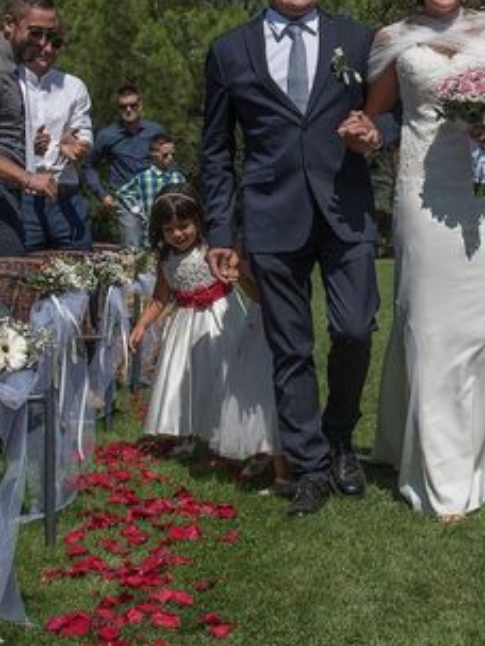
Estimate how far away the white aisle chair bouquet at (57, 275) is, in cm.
580.9
